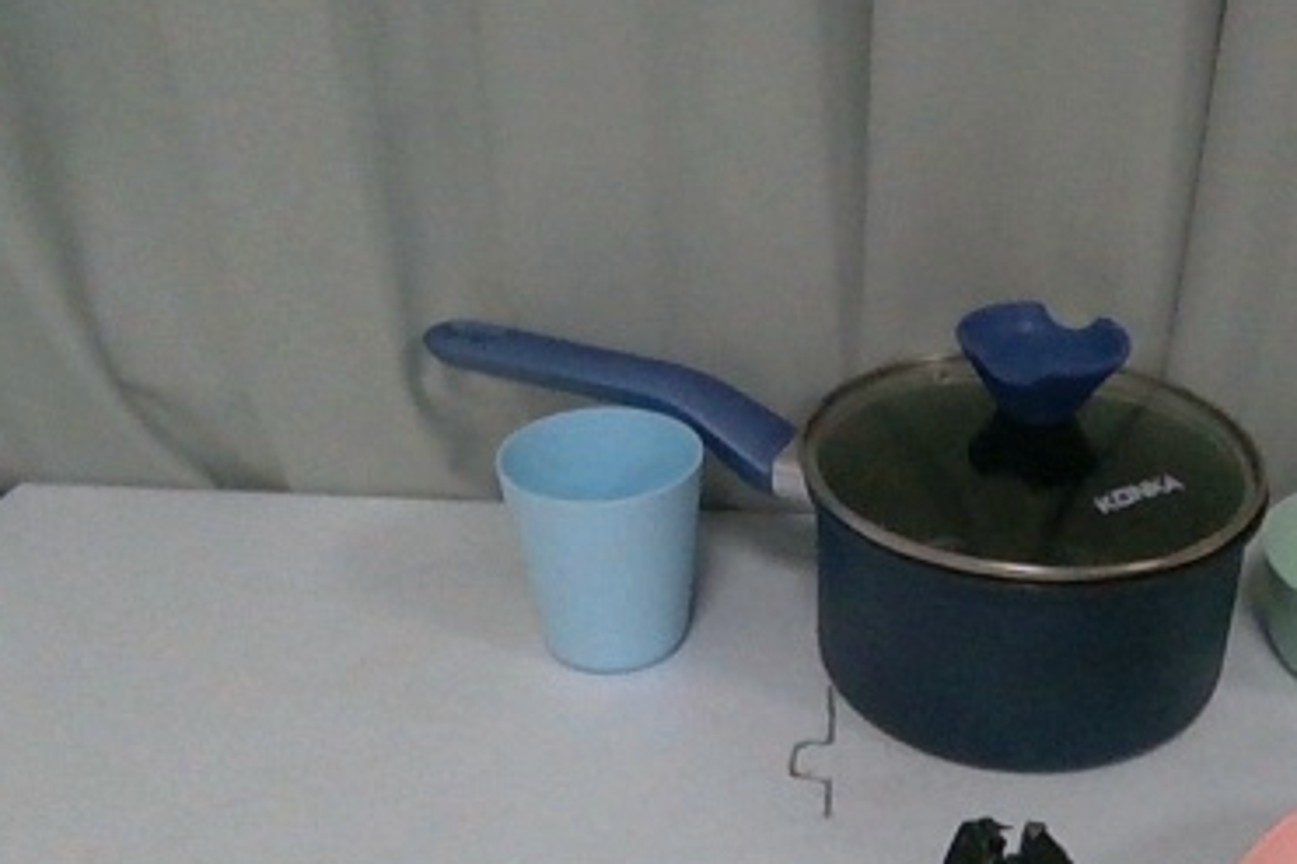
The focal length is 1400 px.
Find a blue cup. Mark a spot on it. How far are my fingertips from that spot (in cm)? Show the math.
Where the fingertips would meet: at (971, 833), depth ≈ 10.2 cm
Blue cup: at (596, 620), depth ≈ 53.3 cm
Ahead = object depth − fingertip depth = 53.3 − 10.2 = 43.1 cm
Right of the fingertips ≈ -10.5 cm
Down from the fingertips ≈ 1.0 cm
Straight-line distance = √(ahead² + right² + down²) = √(43.1² + (-10.5)² + 1.0²) = 44.4 cm
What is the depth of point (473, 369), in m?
0.579
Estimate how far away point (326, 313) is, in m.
0.588
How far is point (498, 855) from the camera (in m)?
0.468
